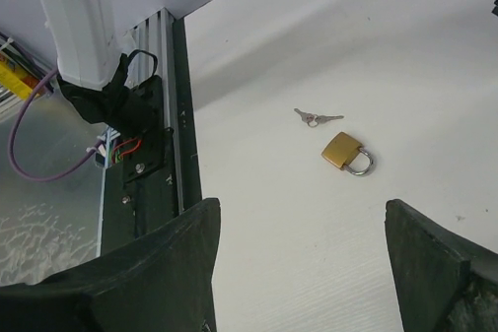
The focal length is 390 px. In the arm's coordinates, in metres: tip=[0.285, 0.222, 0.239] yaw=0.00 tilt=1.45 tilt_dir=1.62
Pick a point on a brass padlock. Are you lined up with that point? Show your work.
Brass padlock: pixel (343, 150)
Where the gripper would land if lowered vertically: (411, 314)
Gap right in the image ≈ -0.046 m
Gap up in the image ≈ 0.171 m
Image right, in the arm's axes = (cos(yaw), sin(yaw)) = (cos(0.00), sin(0.00)) = (1.000, 0.000)
Image up, in the arm's axes = (-sin(yaw), cos(yaw)) = (0.000, 1.000)
Move = gap right × image right + gap up × image up = -0.046 × (1.000, 0.000) + 0.171 × (0.000, 1.000) = (-0.046, 0.171) m
New position = tip + move = (0.285, 0.222) + (-0.046, 0.171) = (0.239, 0.393) m
Distance to move = √((-0.046)² + 0.171²) = 0.177 m
Lined up (within 0.02 m)? 0.177 ≥ 0.02, so no
